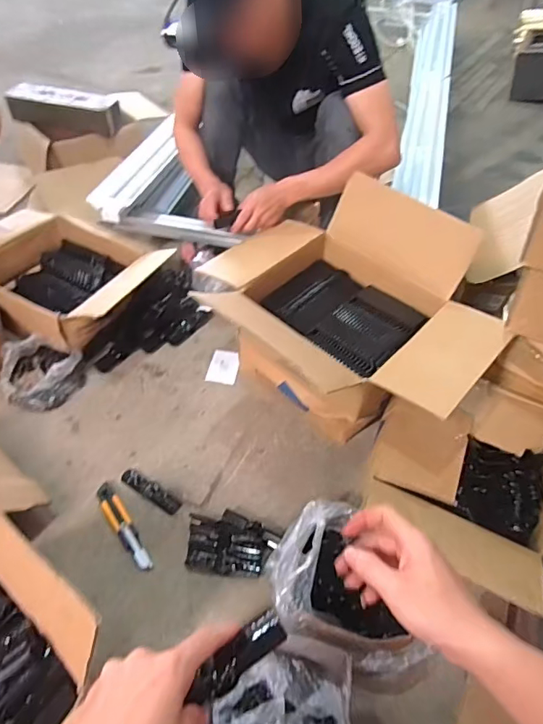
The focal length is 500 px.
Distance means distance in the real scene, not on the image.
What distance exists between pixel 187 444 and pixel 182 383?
0.545 feet

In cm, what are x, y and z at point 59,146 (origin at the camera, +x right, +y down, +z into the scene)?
(-68.7, -69.7, 161.6)

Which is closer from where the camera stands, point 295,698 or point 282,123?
point 295,698

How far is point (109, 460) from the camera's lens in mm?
993

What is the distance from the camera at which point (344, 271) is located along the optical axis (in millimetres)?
1084

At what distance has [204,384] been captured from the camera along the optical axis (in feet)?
3.739

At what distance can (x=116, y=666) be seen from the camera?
0.359 meters

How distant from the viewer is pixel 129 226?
4.508 ft

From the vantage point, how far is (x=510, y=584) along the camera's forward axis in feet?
2.151

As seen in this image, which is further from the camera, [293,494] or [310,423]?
[310,423]

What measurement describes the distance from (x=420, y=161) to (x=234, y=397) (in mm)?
891

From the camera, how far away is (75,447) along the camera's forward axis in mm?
1015

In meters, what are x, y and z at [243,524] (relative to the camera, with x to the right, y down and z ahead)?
(-0.049, 0.287, 0.882)

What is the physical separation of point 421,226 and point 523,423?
16.59 inches

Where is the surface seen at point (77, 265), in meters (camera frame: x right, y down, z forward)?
(-0.495, -0.246, 1.272)

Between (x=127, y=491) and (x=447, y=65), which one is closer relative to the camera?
(x=127, y=491)

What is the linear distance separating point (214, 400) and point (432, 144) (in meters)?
1.029

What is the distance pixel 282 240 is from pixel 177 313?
33.2 cm

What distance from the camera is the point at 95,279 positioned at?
4.090 feet

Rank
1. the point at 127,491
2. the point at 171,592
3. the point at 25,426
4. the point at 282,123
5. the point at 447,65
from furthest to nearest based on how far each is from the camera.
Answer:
1. the point at 447,65
2. the point at 282,123
3. the point at 25,426
4. the point at 127,491
5. the point at 171,592

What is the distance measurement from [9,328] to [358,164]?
2.836 feet

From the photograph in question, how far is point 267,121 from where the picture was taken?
49.14 inches

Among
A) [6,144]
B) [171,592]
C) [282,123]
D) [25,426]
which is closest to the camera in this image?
[171,592]
